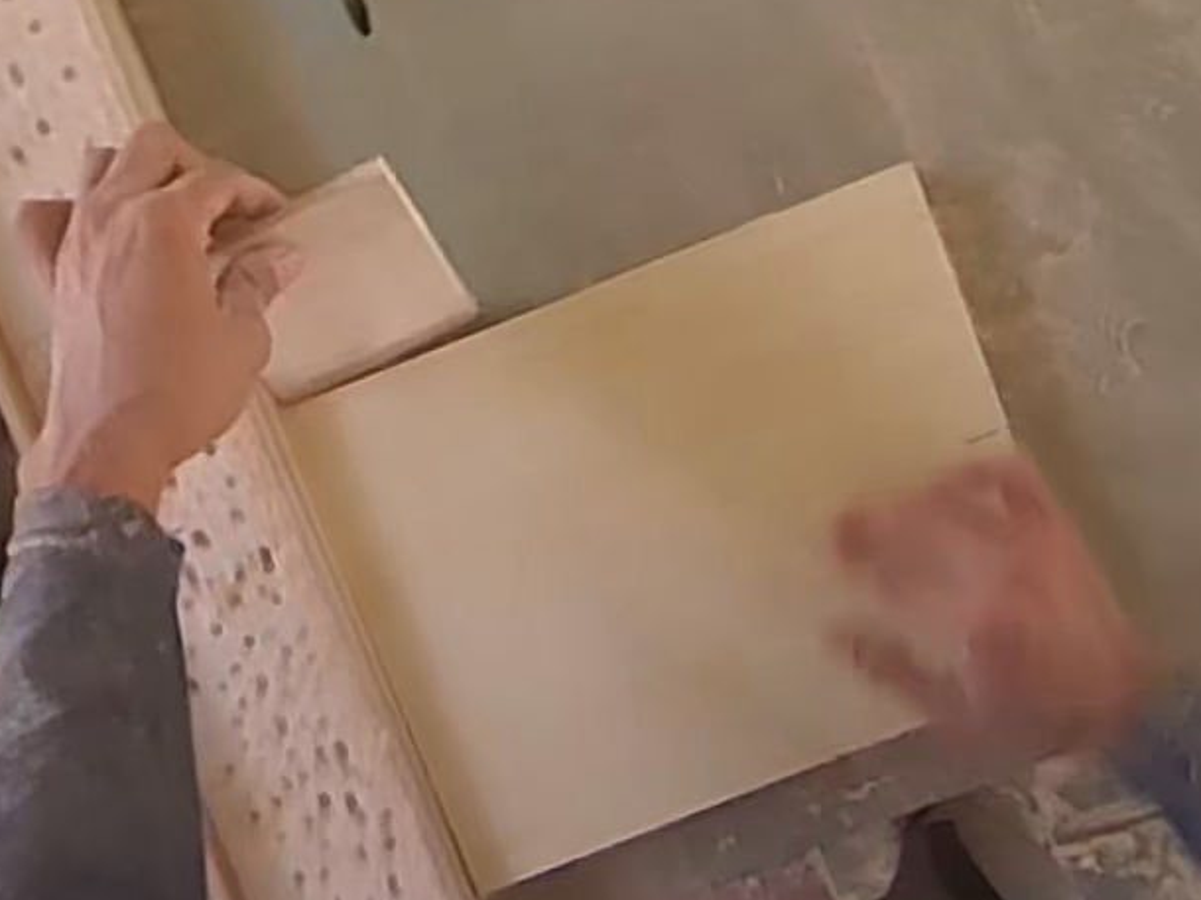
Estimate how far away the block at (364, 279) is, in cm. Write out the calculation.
Edge pixels: (264, 381), (464, 281)
True size ≈ 9.7 cm
Size in the image = √((464 - 264)² + (381 - 281)²) = 224 px
Focal length ≈ 1350 px
Distance = focal length × true size / size in the image = 1350 × 9.7 / 224 = 58.5 cm
